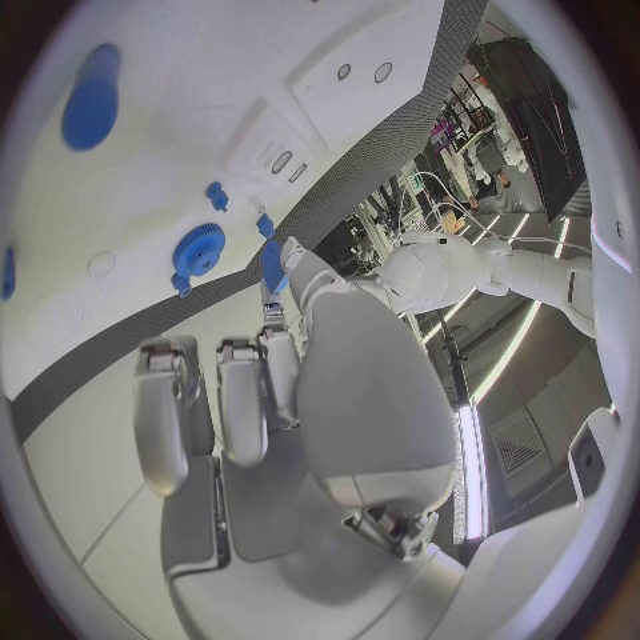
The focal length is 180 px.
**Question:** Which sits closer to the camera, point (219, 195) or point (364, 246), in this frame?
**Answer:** Should be point (219, 195).

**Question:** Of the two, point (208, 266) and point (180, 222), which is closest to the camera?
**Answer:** The nearer one is point (180, 222).

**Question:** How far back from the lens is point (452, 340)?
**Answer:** Roughly 22.2 inches.

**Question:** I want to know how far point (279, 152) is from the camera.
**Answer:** About 5.3 inches from the camera.

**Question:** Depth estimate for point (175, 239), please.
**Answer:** I'd say 5.3 inches.

